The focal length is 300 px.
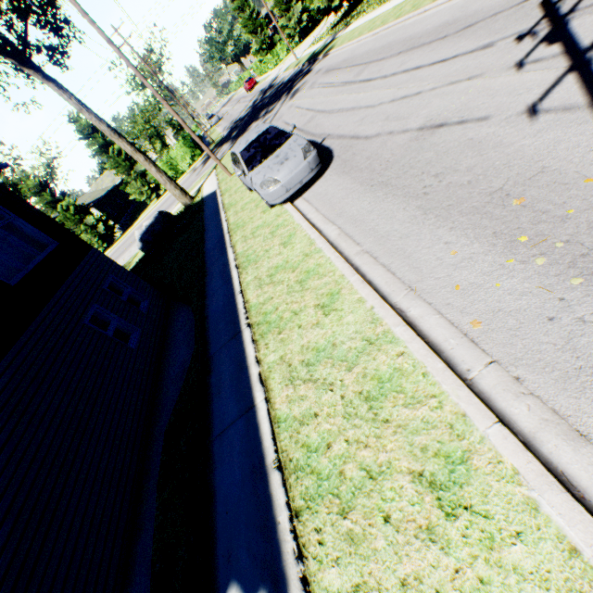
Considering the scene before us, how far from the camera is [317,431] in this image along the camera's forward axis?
3352mm

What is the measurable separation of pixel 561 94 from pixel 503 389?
4516 millimetres

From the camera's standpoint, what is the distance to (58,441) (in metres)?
5.87

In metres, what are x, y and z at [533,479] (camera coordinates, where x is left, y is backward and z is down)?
(-1.65, -2.07, 1.28)

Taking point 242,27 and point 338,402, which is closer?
point 338,402

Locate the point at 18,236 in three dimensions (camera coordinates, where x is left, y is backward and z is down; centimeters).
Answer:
(955, -1020, -206)

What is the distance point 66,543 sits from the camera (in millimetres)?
4949

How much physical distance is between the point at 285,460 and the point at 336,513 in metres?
0.84

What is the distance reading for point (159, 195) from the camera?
3528 cm

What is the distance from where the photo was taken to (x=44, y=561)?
4.61 meters

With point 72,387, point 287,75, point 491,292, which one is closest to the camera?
point 491,292

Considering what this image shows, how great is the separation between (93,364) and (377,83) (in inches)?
475

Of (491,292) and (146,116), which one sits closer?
(491,292)

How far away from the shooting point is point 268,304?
563cm

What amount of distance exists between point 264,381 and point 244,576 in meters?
2.11

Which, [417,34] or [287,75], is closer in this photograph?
[417,34]

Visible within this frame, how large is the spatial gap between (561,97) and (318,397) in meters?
5.40

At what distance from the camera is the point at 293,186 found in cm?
770

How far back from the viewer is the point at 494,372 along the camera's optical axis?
271 cm

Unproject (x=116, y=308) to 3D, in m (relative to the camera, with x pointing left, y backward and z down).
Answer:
(5.98, -9.84, 0.38)

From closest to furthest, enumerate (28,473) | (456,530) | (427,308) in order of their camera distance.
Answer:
1. (456,530)
2. (427,308)
3. (28,473)

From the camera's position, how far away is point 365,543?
2447mm

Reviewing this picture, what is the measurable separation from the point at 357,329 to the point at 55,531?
6.04 m
